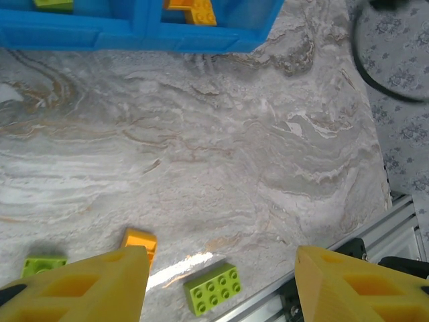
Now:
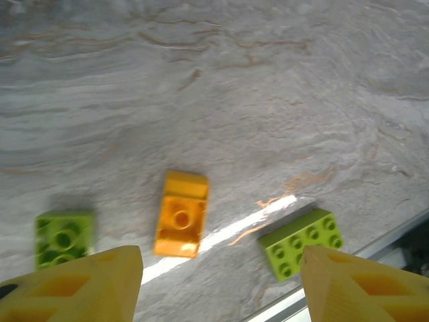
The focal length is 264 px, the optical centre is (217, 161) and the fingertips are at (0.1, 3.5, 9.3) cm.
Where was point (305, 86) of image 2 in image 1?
[227, 178]
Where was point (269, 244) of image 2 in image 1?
[192, 287]
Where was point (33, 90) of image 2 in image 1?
[38, 160]
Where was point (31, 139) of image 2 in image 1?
[27, 196]
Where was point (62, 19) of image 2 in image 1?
[71, 115]
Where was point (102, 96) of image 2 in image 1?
[89, 170]
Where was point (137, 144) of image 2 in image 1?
[108, 207]
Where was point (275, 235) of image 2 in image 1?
[196, 281]
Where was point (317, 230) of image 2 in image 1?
[225, 278]
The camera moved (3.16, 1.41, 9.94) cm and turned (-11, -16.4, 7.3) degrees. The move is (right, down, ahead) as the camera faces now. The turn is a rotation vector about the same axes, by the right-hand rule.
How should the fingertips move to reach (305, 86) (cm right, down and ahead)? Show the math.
Same point in image 1: (227, 178)
Lens distortion: small
Without the rotation = (227, 178) rotated by (11, 16.4, -7.3) degrees = (305, 120)
Disparity in y = 120 - 86 = 34 px
Pixels from centre = 120 - 161 = -41 px
Depth = (focal length * move down - pixels from centre * move ahead) / disparity = (264 * 1.41 - (-41) * 9.94) / 34 = (372.24 - (-407.54)) / 34 = 779.78 / 34 = 22.9 cm
Right of the camera = (x - centre x) * depth / focal length = (305 - 217) * 22.9 / 264 = 7.6 cm
Down from the camera = (y - centre y) * depth / focal length = (86 - 161) * 22.9 / 264 = -6.5 cm
Offset = (right, down, depth) - fingertips = (7.6, -6.5, 22.9) - (0.1, 3.5, 9.3) = (7.5, -10.0, 13.6) cm
Between the fingers? no
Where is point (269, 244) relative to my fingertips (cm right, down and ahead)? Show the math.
Same point in image 1: (192, 287)
Lens distortion: small, but the parallax is too slight for a reliable depth
Estimated depth ≈ 20.5 cm
Right of the camera = (x - centre x) * depth / focal length = (269 - 217) * 20.5 / 264 = 4.0 cm
Down from the camera = (y - centre y) * depth / focal length = (244 - 161) * 20.5 / 264 = 6.4 cm
Offset = (right, down, depth) - fingertips = (4.0, 6.4, 20.5) - (0.1, 3.5, 9.3) = (3.9, 2.9, 11.2) cm
Between the fingers? no
